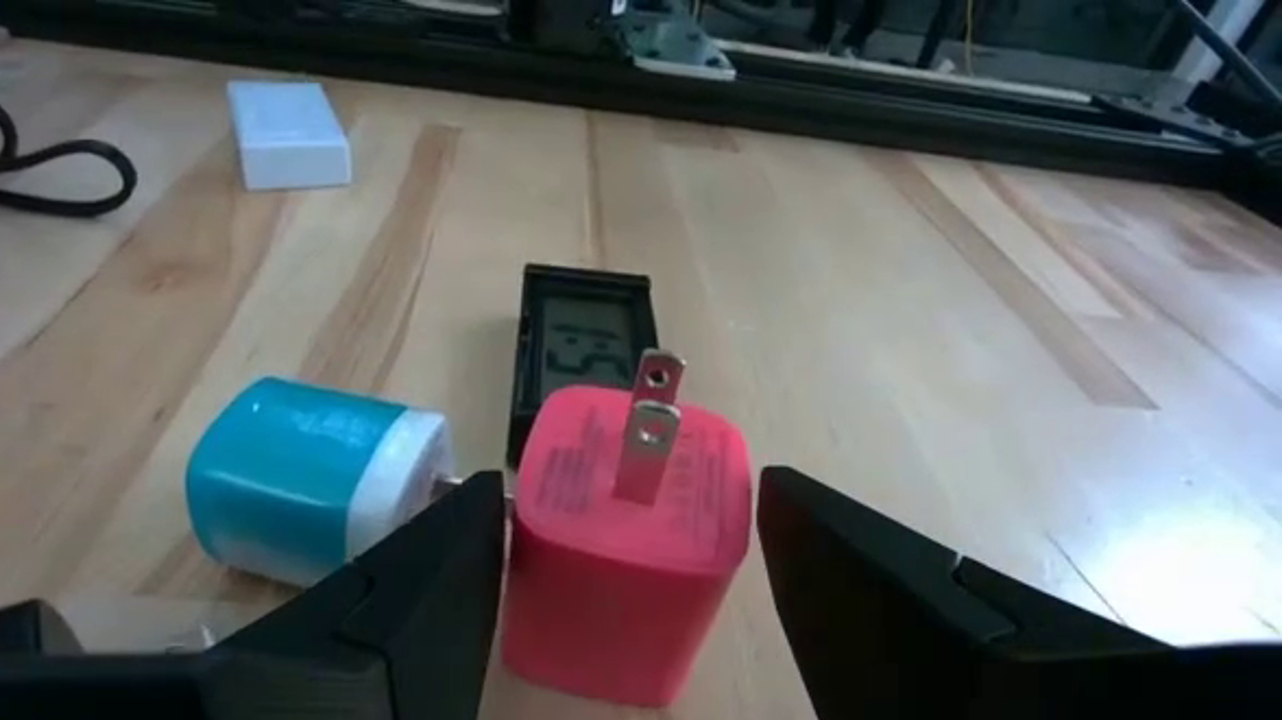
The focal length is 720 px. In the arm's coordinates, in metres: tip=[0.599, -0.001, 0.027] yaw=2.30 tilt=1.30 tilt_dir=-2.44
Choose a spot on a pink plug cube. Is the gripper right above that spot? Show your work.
Pink plug cube: pixel (624, 542)
Spot straight below the gripper: (652, 508)
Gap right in the image ~ -0.006 m
Gap up in the image ~ -0.012 m
Image right, in the arm's axes = (cos(yaw), sin(yaw)) = (cos(2.30), sin(2.30)) = (-0.666, 0.746)
Image up, in the arm's axes = (-sin(yaw), cos(yaw)) = (-0.746, -0.666)
Move = gap right * image right + gap up * image up = -0.006 * (-0.666, 0.746) + (-0.012) * (-0.746, -0.666) = (0.013, 0.004) m
Target = tip + move = (0.599, -0.001) + (0.013, 0.004) = (0.612, 0.003) m
Length of the move = sqrt(0.013**2 + 0.004**2) = 0.014 m
Lined up (within 0.02 m)? 0.014 < 0.02, so yes
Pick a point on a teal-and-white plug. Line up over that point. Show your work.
Teal-and-white plug: pixel (312, 481)
Spot straight below the gripper: (652, 508)
Gap right in the image ~ -0.052 m
Gap up in the image ~ 0.002 m
Image right, in the arm's axes = (cos(yaw), sin(yaw)) = (cos(2.30), sin(2.30)) = (-0.666, 0.746)
Image up, in the arm's axes = (-sin(yaw), cos(yaw)) = (-0.746, -0.666)
Move = gap right * image right + gap up * image up = -0.052 * (-0.666, 0.746) + 0.002 * (-0.746, -0.666) = (0.033, -0.040) m
Target = tip + move = (0.599, -0.001) + (0.033, -0.040) = (0.632, -0.041) m
Length of the move = sqrt(0.033**2 + (-0.040)**2) = 0.052 m
Already lined up (within 0.02 m)? 0.052 >= 0.02, so no
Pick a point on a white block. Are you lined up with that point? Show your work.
White block: pixel (291, 134)
Spot straight below the gripper: (652, 508)
Gap right in the image ~ -0.108 m
Gap up in the image ~ 0.164 m
Image right, in the arm's axes = (cos(yaw), sin(yaw)) = (cos(2.30), sin(2.30)) = (-0.666, 0.746)
Image up, in the arm's axes = (-sin(yaw), cos(yaw)) = (-0.746, -0.666)
Move = gap right * image right + gap up * image up = -0.108 * (-0.666, 0.746) + 0.164 * (-0.746, -0.666) = (-0.050, -0.190) m
Target = tip + move = (0.599, -0.001) + (-0.050, -0.190) = (0.549, -0.191) m
Length of the move = sqrt((-0.050)**2 + (-0.190)**2) = 0.196 m
Lined up (within 0.02 m)? 0.196 >= 0.02, so no
